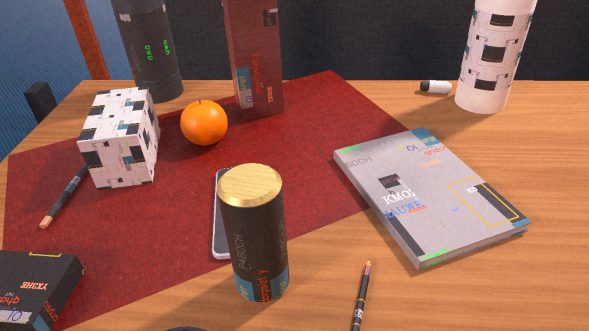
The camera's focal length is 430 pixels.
Query: Depth reading at the plug at (436, 87) (cm)? Just the number.
Result: 69.6
Query: I'd like the distance from the camera to the can at (255, 230). Answer in cm. Just the number.
Result: 34.5
Query: The book at (428, 197) — depth (cm)? Just the number.
Result: 49.6
Query: The point at (411, 62) and the pen at (64, 197): which one is nearer to the camera?
Result: pen at (64, 197)
Query: depth from camera for the point at (395, 156)
Answer in cm. Just the number.
Result: 55.9
